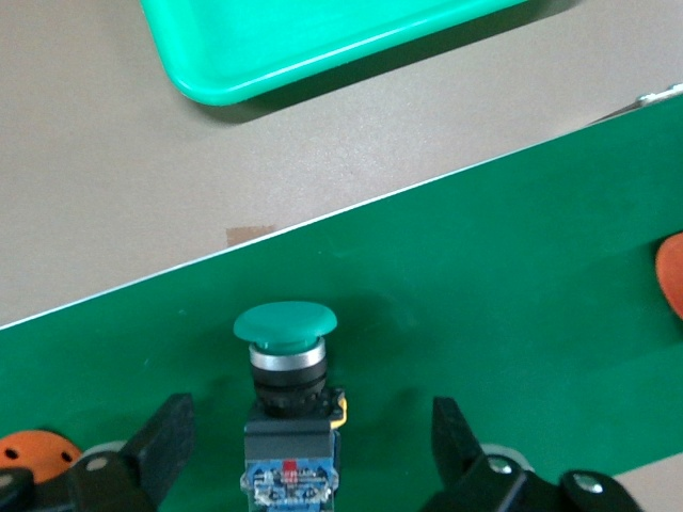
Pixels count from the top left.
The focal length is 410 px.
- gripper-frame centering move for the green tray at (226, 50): left: 2.2 inches, then up: 6.7 inches
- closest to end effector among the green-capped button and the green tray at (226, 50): green-capped button
